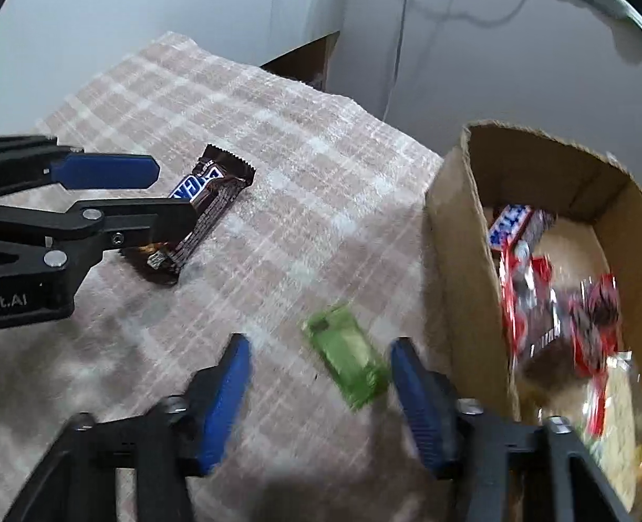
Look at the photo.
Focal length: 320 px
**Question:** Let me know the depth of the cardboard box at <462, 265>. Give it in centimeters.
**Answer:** ~12.7 centimeters

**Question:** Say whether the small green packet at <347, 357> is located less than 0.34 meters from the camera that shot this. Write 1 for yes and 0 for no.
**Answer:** 1

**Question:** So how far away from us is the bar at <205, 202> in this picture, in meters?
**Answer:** ~0.154 meters

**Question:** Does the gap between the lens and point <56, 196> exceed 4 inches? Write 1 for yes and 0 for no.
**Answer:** 1

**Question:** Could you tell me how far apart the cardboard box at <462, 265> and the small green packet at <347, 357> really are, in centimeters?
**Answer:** ~6.5 centimeters

